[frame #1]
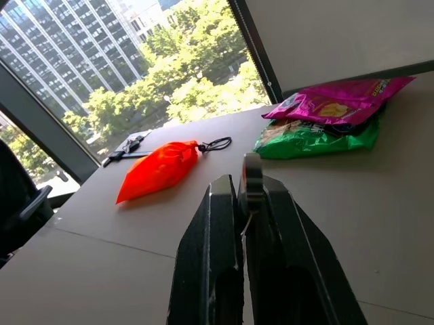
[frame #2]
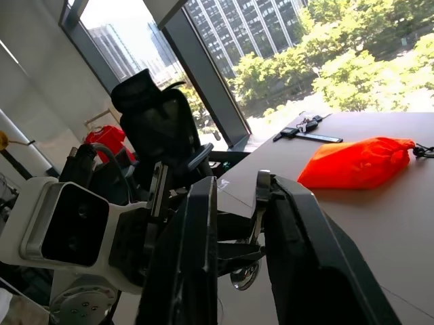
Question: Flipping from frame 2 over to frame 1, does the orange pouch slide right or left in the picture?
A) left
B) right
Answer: A)

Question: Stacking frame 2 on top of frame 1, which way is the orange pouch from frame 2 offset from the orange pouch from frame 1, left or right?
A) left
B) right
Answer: B)

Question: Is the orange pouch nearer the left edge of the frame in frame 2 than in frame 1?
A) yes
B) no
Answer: B)

